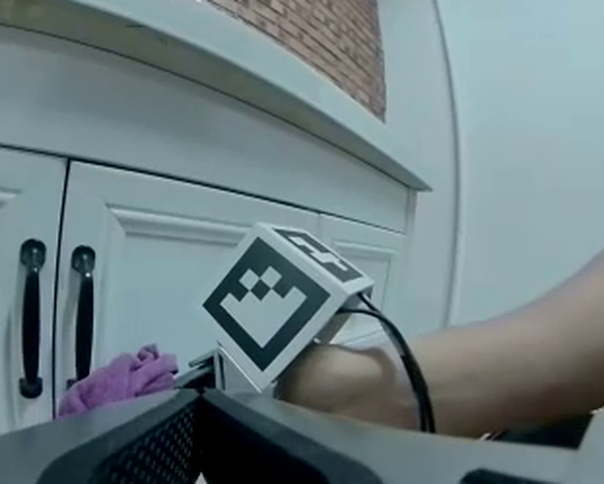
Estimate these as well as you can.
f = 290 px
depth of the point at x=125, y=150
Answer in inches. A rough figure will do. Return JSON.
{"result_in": 8}

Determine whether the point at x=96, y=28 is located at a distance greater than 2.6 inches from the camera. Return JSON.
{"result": true}

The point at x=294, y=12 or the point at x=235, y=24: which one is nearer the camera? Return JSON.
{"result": "point at x=235, y=24"}

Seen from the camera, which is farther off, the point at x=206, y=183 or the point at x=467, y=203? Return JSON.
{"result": "point at x=467, y=203"}

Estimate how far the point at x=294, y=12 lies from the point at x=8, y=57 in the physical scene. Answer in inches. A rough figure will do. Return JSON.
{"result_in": 48}

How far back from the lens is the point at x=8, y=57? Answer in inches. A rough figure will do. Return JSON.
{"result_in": 4}

